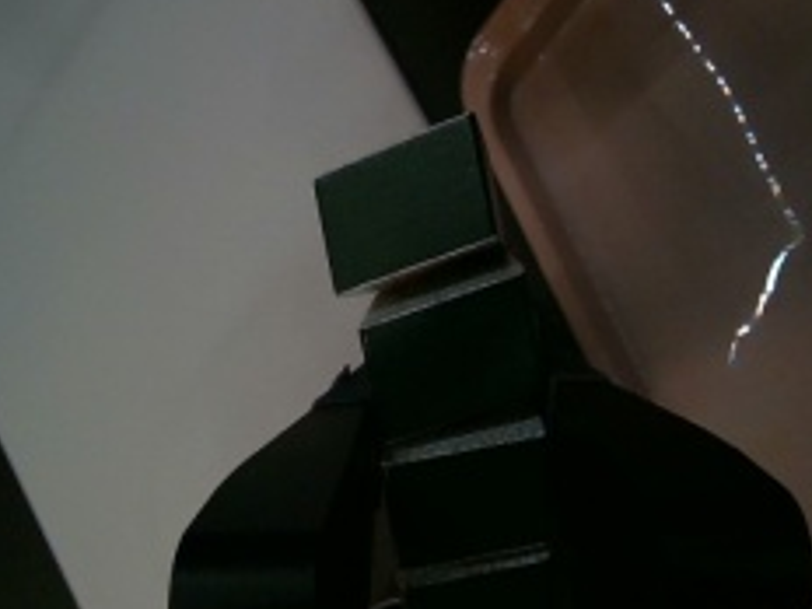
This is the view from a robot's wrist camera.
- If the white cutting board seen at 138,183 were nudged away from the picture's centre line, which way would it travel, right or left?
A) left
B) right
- A)
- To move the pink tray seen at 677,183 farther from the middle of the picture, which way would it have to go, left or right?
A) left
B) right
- B)
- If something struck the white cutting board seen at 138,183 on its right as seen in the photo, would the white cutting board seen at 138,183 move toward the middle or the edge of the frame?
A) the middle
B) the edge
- B)
